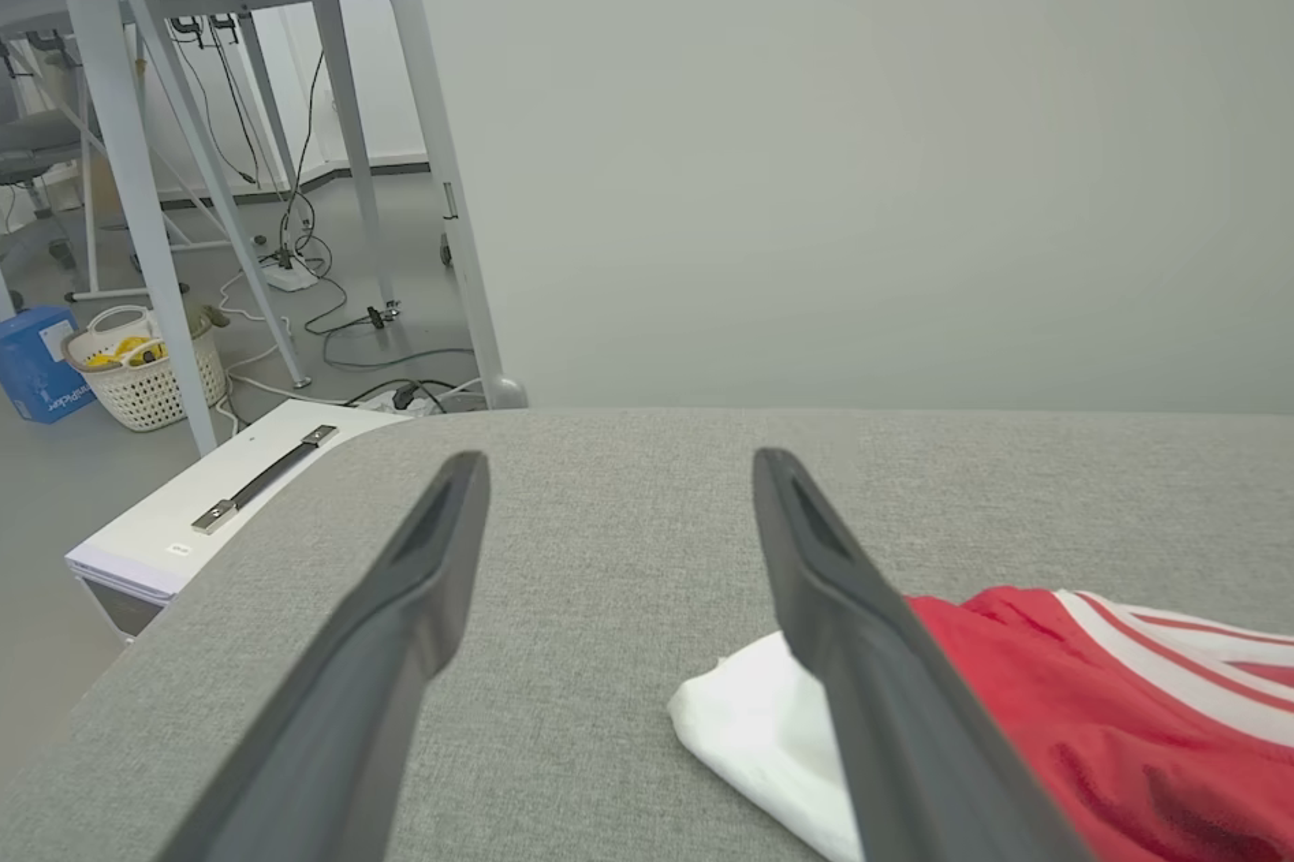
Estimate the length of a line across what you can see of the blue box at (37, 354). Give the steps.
True size ≈ 20.4 cm
Edge pixels: (18, 316), (66, 413)
Apparent size = √((66 − 18)² + (413 − 316)²) = 108 px
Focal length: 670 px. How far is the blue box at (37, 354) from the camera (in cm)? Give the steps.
Depth = focal length × true size / apparent size = 670 × 20.4 / 108 = 126.6 cm
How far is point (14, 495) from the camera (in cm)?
113.4
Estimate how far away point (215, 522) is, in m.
0.697
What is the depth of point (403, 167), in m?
2.792
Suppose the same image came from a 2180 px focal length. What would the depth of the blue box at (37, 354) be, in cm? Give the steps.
Depth = focal length × true size / apparent size = 2180 × 20.4 / 108 = 411.8 cm
